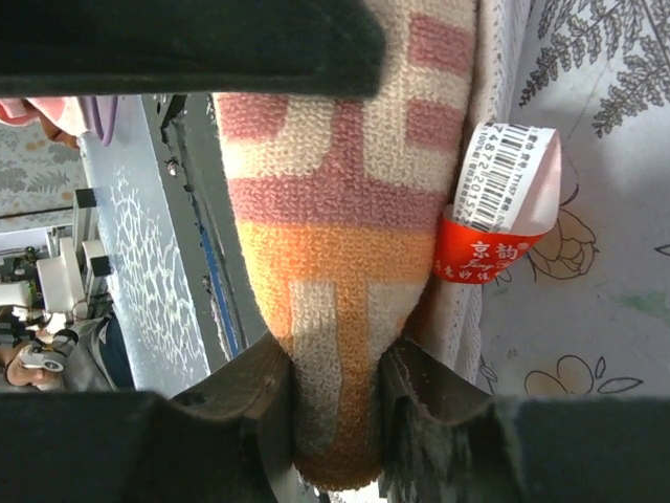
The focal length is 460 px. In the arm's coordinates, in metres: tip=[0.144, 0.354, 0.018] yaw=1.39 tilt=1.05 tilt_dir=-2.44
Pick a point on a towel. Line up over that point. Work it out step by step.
Towel: pixel (339, 165)
Going straight down, the gripper lands at: (382, 297)
Offset right in the picture ≈ 0.041 m, after correcting for the viewing angle (in raw pixels, the point is left of the landing spot)
Offset up in the picture ≈ 0.052 m
Picture right, in the arm's axes = (cos(yaw), sin(yaw)) = (cos(1.39), sin(1.39)) = (0.180, 0.984)
Picture up, in the arm's axes = (-sin(yaw), cos(yaw)) = (-0.984, 0.180)
Move = offset right × picture right + offset up × picture up = 0.041 × (0.180, 0.984) + 0.052 × (-0.984, 0.180) = (-0.044, 0.050) m
New position = tip + move = (0.144, 0.354) + (-0.044, 0.050) = (0.100, 0.404) m
Length of the move = √((-0.044)² + 0.050²) = 0.067 m
Lined up before the move (within 0.02 m)? 0.067 ≥ 0.02, so no
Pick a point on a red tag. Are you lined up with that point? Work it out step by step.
Red tag: pixel (475, 254)
Going straight down, the gripper lands at: (382, 297)
Offset right in the picture ≈ 0.055 m
Offset up in the picture ≈ 0.033 m
Picture right, in the arm's axes = (cos(yaw), sin(yaw)) = (cos(1.39), sin(1.39)) = (0.180, 0.984)
Picture up, in the arm's axes = (-sin(yaw), cos(yaw)) = (-0.984, 0.180)
Move = offset right × picture right + offset up × picture up = 0.055 × (0.180, 0.984) + 0.033 × (-0.984, 0.180) = (-0.023, 0.060) m
New position = tip + move = (0.144, 0.354) + (-0.023, 0.060) = (0.121, 0.414) m
Length of the move = √((-0.023)² + 0.060²) = 0.064 m
Lined up (within 0.02 m)? 0.064 ≥ 0.02, so no
